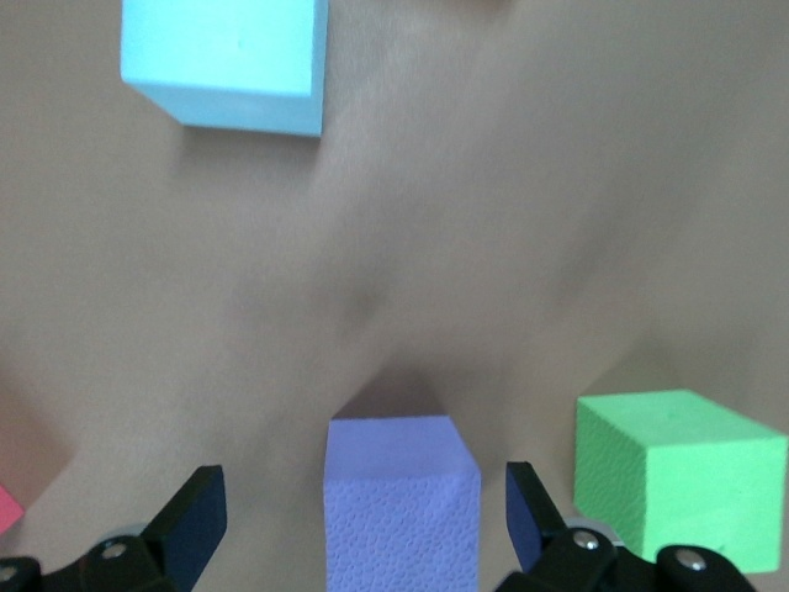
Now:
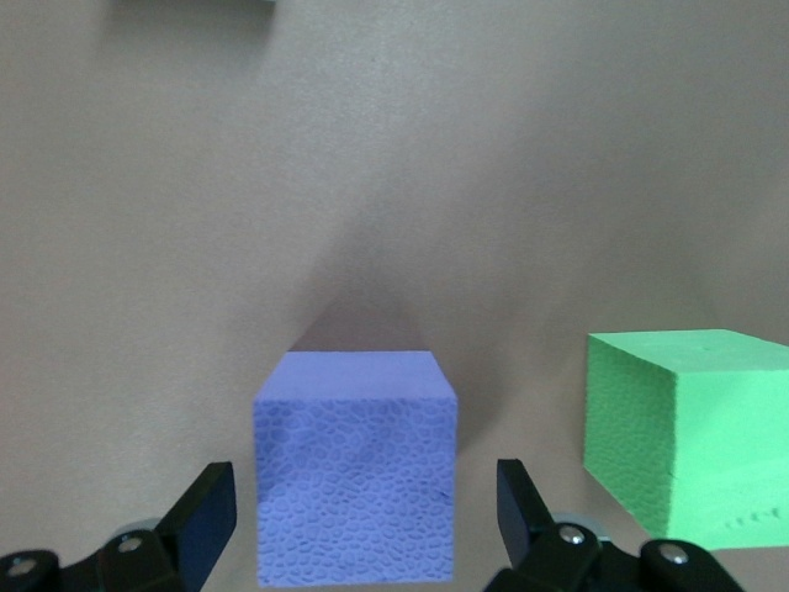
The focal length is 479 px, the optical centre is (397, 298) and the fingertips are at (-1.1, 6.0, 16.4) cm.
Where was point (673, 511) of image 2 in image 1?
[645, 550]
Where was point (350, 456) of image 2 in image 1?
[399, 520]
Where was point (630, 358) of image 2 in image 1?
[611, 427]
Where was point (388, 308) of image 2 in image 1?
[414, 382]
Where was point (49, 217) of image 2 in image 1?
[127, 313]
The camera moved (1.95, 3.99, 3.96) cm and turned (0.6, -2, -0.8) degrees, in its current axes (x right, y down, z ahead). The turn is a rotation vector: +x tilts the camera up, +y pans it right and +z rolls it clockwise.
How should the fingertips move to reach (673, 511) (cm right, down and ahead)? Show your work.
In image 1: (645, 550)
Lens distortion: small
With the camera's turn undone = (645, 550) rotated by (-0.6, 2, 0.8) degrees = (664, 565)
Parallax in y = 565 - 511 = 54 px
Pixels from centre = 565 - 298 = 267 px
Depth = (focal length * move down - pixels from centre * move ahead) / parallax = (479 * 3.99 - 267 * 3.96) / 54 = (1911.21 - 1057.32) / 54 = 853.89 / 54 = 15.8 cm
Right of the camera ~ 9.3 cm
Down from the camera ~ 7.1 cm
Offset = (right, down, depth) - fingertips = (9.3, 7.1, 15.8) - (-1.1, 6.0, 16.4) = (10.4, 1.1, -0.6) cm
Is that point where the fingertips would close? no
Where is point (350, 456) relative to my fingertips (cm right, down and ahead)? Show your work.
In image 1: (399, 520)
Lens distortion: small
With the camera's turn undone = (399, 520) rotated by (-0.6, 2, 0.8) degrees = (413, 526)
Parallax in y = 526 - 456 = 70 px
Pixels from centre = 526 - 298 = 228 px
Depth = (focal length * move down - pixels from centre * move ahead) / parallax = (479 * 3.99 - 228 * 3.96) / 70 = (1911.21 - 902.88) / 70 = 1008.33 / 70 = 14.4 cm
Right of the camera = (x - centre x) * depth / focal length = (350 - 397) * 14.4 / 479 = -1.4 cm
Down from the camera = (y - centre y) * depth / focal length = (456 - 298) * 14.4 / 479 = 4.7 cm
Offset = (right, down, depth) - fingertips = (-1.4, 4.7, 14.4) - (-1.1, 6.0, 16.4) = (-0.3, -1.3, -2.0) cm
Is that point where the fingertips would close? maybe
